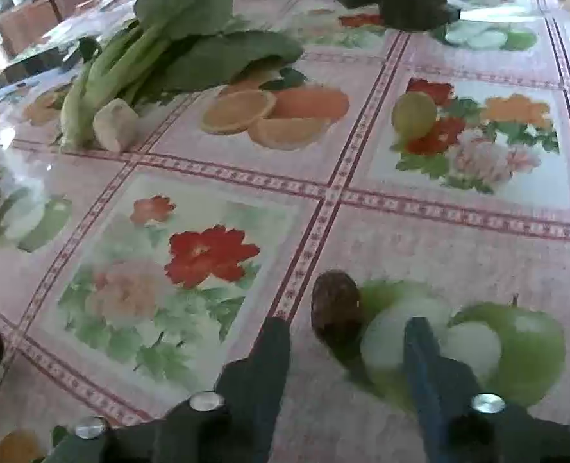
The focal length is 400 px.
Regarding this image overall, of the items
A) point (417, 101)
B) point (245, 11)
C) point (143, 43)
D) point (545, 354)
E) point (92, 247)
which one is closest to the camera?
point (545, 354)

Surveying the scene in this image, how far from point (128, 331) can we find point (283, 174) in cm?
10.2

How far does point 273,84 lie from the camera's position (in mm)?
244

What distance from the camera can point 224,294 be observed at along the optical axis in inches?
6.08

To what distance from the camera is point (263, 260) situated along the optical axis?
0.162 m

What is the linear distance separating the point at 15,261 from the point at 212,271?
0.132 meters

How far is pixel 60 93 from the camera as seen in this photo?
12.76 inches

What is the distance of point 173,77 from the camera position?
0.265 m

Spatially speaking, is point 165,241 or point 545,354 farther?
point 165,241

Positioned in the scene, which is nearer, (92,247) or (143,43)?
(92,247)

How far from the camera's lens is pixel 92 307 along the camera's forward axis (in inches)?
6.37

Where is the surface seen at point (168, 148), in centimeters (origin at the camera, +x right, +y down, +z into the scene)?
(-6.8, -4.8, 22.0)

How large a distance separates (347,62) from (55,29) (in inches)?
20.57

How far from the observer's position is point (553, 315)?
117mm

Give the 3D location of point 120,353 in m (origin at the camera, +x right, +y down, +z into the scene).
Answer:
(-0.068, 0.049, 0.146)

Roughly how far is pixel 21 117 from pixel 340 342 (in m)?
0.371

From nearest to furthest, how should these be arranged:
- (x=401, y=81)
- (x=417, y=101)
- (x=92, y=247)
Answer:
(x=92, y=247), (x=417, y=101), (x=401, y=81)

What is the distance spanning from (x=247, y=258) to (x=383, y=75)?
153mm

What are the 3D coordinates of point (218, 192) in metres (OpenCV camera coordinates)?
(-0.032, -0.019, 0.190)

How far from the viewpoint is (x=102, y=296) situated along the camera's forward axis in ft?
0.540

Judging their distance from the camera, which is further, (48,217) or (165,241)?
(48,217)

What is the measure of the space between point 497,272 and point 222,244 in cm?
11.4

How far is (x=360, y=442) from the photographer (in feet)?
0.364
